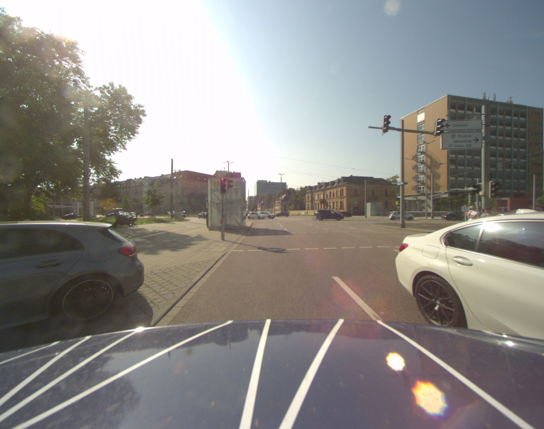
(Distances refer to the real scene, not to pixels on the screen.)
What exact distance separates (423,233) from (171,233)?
52.8ft

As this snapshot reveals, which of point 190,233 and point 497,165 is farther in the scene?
point 497,165

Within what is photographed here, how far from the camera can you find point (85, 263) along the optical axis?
2968mm

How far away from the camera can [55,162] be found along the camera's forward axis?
18281 mm

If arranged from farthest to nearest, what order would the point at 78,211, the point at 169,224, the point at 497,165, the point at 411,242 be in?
the point at 497,165, the point at 78,211, the point at 169,224, the point at 411,242

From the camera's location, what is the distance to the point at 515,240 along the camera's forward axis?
2.05 metres

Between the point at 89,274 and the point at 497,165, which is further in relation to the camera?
the point at 497,165

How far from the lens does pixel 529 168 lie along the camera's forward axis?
254 feet

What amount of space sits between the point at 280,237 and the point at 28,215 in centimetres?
3021

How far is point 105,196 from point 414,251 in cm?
2496

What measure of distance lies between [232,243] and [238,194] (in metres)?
6.96

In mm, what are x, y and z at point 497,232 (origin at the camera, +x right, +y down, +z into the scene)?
(2322, 182, 2258)

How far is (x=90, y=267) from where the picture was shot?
2.97 m

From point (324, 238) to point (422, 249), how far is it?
844 cm

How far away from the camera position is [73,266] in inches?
112

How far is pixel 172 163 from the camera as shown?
115 ft

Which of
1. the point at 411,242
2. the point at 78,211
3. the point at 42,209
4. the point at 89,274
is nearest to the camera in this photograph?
the point at 89,274

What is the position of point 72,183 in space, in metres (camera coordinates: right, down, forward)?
(-24.34, -3.72, 25.75)

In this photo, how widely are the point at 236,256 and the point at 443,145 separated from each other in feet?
38.3

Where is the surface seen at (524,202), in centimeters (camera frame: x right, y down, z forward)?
(6858, -322, 5961)

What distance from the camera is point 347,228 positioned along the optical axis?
19286 mm

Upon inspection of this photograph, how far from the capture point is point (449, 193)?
68.8 m

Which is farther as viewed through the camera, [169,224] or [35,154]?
[169,224]
